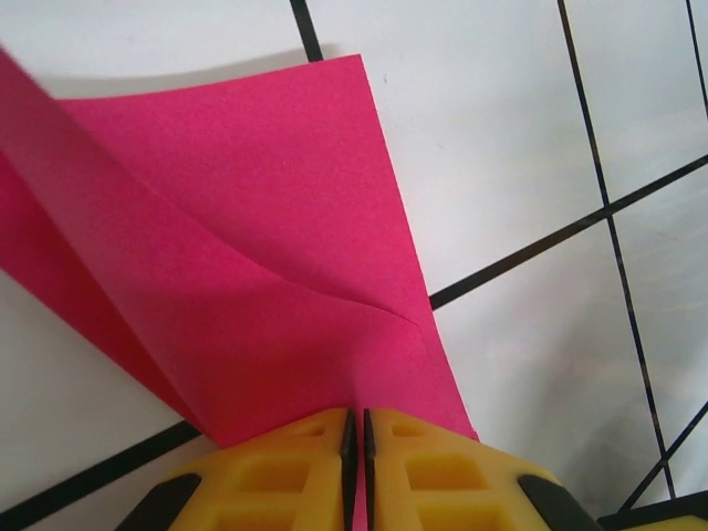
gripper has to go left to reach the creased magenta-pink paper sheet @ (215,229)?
yes
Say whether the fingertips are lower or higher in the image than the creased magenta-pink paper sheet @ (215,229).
lower
